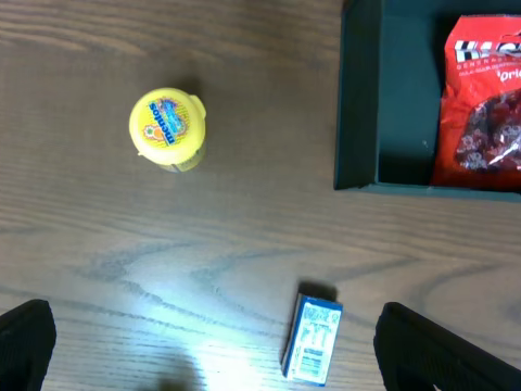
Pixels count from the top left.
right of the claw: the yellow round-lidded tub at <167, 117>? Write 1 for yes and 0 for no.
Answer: 0
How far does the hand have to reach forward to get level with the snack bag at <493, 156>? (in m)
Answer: 0.217m
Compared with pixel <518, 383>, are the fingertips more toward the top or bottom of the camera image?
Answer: Top
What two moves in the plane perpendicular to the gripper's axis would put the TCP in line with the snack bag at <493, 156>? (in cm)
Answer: Right 24.6cm, down 3.1cm
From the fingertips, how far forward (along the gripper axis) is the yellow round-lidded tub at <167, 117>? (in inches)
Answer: 7.2in
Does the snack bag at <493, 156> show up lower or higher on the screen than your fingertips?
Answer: Higher
